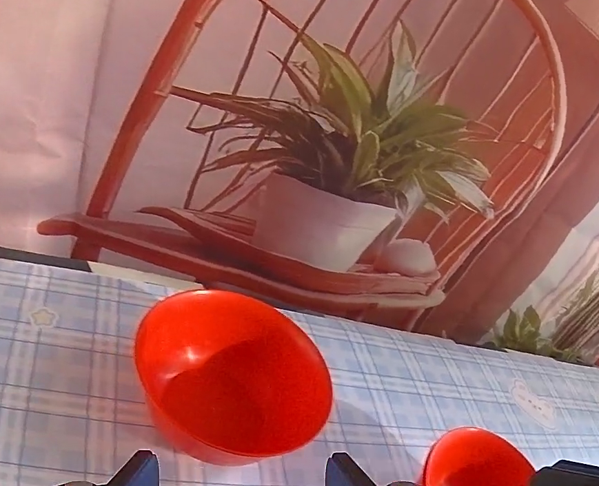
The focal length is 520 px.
Can you tell me whether the larger bowl located at (x=234, y=376) or the spot at pixel (x=571, y=432) is closer to the camera? Format: JSON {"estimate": "larger bowl located at (x=234, y=376)"}
Which sits in front relative to the camera, the spot at pixel (x=343, y=85) or the spot at pixel (x=60, y=14)? Format: JSON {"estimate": "spot at pixel (x=60, y=14)"}
How far into the scene is the spot at pixel (x=122, y=235), counting from the camera, in cm? Format: JSON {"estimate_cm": 46.0}
Need the farther of the spot at pixel (x=137, y=249) and the spot at pixel (x=301, y=78) from the camera. Format: JSON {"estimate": "spot at pixel (x=137, y=249)"}
Compute the depth of the spot at pixel (x=531, y=51) in camera coordinates. Answer in cm. Format: JSON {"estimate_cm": 41.9}
dist the larger bowl located at (x=234, y=376) to the spot at pixel (x=571, y=432), in cm? Format: JSON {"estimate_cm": 38.0}
